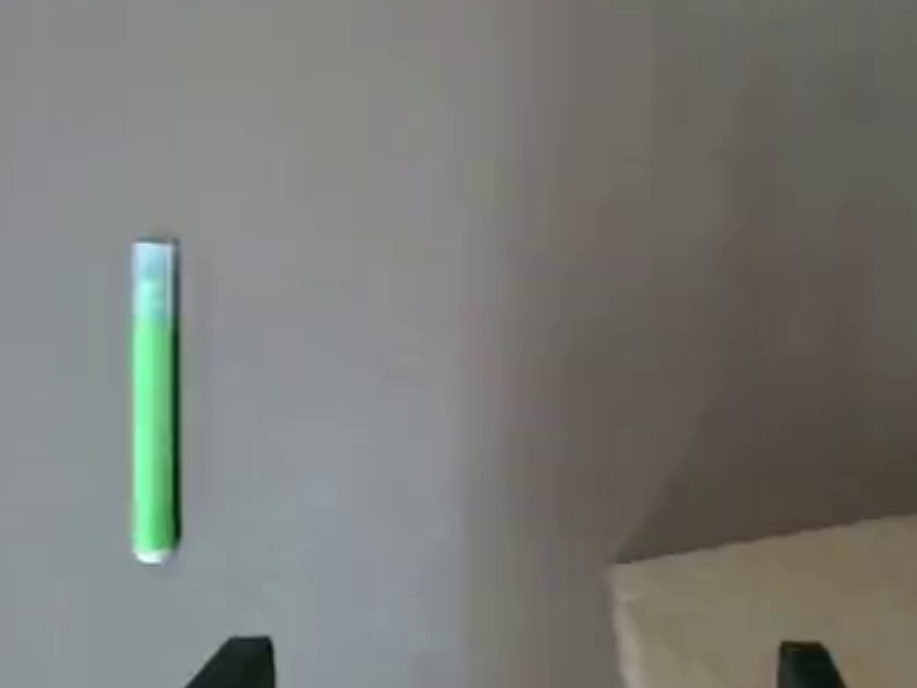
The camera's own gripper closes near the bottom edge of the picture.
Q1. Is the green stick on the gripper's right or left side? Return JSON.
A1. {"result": "left"}

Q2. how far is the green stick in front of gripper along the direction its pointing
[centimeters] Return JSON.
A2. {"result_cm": 20.9}

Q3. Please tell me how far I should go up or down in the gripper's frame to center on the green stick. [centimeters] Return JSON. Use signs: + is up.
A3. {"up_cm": 0.9}

